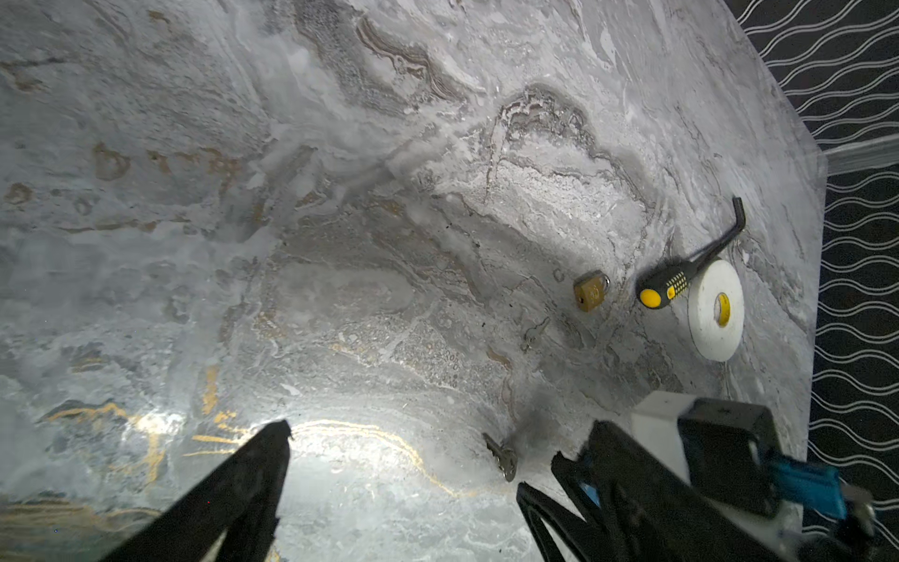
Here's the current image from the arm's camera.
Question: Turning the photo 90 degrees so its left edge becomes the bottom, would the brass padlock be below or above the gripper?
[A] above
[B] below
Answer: A

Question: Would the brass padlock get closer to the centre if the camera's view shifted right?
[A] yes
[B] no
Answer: A

